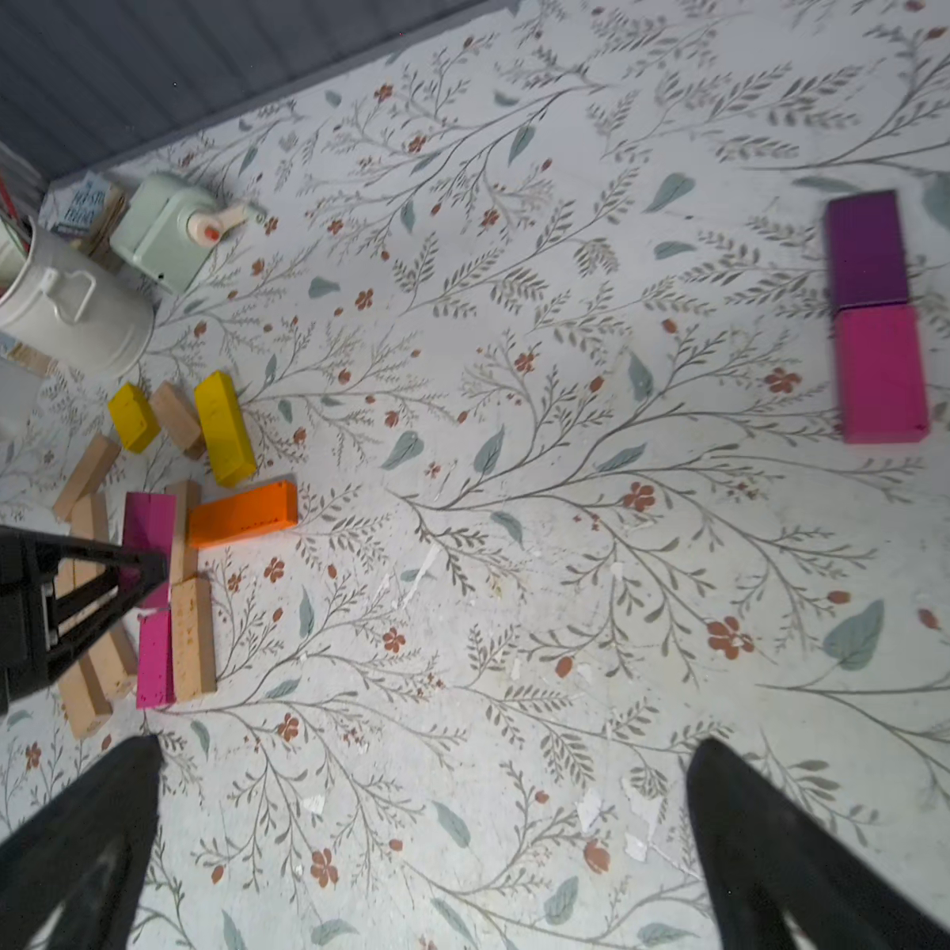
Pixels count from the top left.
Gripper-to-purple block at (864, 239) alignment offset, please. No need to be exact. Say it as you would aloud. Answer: twenty-two centimetres to the right, six centimetres up
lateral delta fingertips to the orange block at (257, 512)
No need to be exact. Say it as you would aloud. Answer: twelve centimetres to the left
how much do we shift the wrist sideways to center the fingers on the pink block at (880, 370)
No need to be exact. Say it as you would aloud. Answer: twenty-one centimetres to the right
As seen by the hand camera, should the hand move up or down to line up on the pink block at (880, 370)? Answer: up
